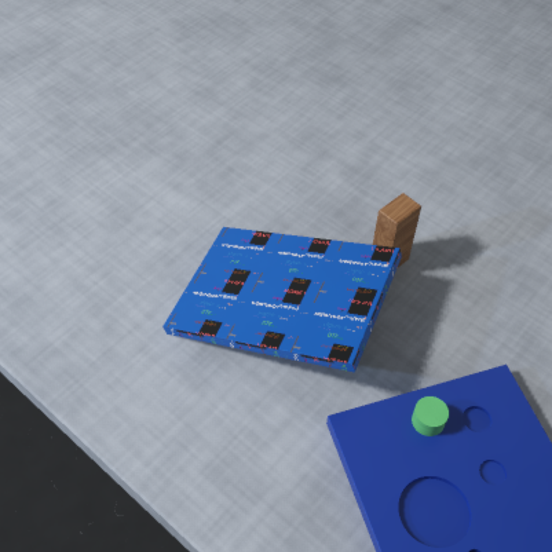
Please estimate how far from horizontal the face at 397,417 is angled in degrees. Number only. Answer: 0
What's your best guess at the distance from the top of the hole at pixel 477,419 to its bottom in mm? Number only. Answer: 4
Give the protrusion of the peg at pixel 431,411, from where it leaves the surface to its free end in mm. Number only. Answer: 16
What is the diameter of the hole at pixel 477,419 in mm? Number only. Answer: 22
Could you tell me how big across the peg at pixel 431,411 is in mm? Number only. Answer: 24
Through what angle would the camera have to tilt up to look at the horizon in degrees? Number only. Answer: 53
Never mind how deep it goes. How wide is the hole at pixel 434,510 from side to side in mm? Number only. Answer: 50
